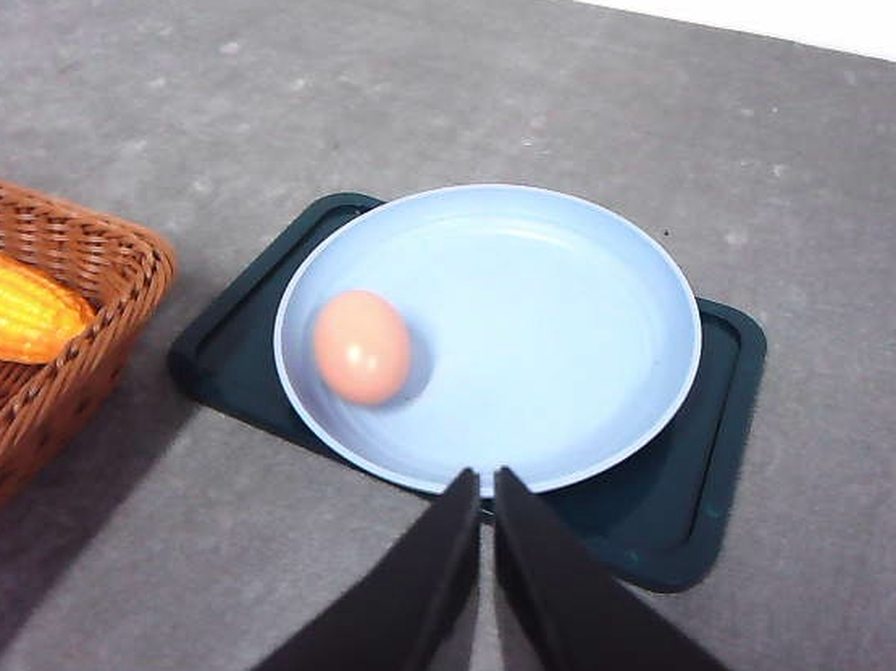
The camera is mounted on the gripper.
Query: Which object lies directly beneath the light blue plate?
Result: A dark tray.
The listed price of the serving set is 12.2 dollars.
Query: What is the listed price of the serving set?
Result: 12.2 dollars.
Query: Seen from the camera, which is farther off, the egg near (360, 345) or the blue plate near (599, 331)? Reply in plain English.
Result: The blue plate, it's more distant.
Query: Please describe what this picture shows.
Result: The picture shows a brown egg on a light blue plate resting on a dark tray, with a woven basket at the left and dark gripper fingers at the bottom.
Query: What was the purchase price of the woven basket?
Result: The photo cannot show that.
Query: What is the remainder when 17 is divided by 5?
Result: The remainder is 2.
